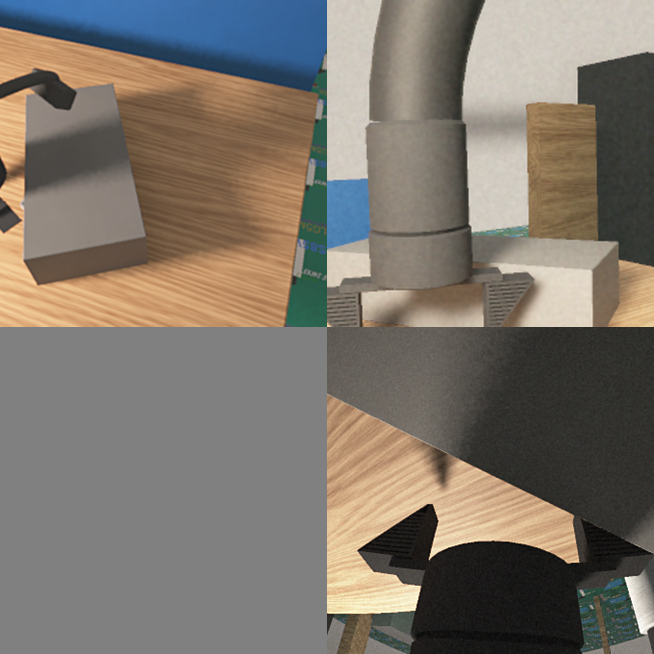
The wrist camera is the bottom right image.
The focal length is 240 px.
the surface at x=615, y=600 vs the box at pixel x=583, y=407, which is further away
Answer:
the surface at x=615, y=600
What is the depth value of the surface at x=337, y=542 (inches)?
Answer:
roughly 8.5in
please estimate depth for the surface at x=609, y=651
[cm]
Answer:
roughly 140.1cm
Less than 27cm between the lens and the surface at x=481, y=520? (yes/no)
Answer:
yes
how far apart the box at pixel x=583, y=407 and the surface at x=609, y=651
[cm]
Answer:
roughly 203.9cm
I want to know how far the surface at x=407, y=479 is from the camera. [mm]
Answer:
roughly 155mm
